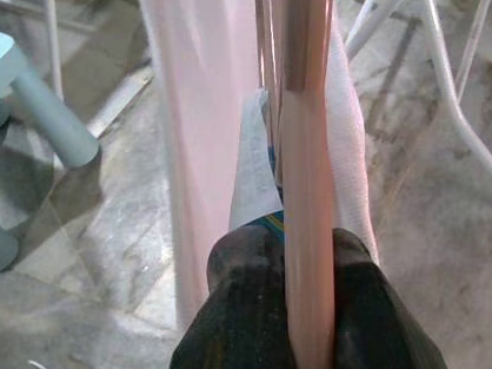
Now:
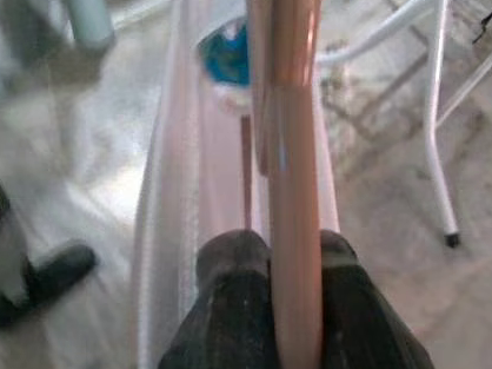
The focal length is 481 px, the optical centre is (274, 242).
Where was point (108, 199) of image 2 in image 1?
[163, 316]
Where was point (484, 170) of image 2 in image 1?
out of view
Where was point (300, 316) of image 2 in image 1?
moved
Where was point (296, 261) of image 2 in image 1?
moved
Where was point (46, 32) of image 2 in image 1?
[37, 173]
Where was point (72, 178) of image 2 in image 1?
[117, 308]
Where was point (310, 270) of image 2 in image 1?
moved
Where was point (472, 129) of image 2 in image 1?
[489, 83]
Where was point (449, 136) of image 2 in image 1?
[468, 101]
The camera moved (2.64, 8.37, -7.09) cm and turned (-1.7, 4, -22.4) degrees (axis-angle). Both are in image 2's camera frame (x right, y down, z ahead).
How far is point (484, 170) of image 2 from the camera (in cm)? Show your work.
Match in image 1: out of view, so can't triangulate
Depth ≈ 107.9 cm
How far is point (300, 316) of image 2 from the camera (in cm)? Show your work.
Match in image 1: it moved, so can't triangulate
Depth ≈ 6.3 cm
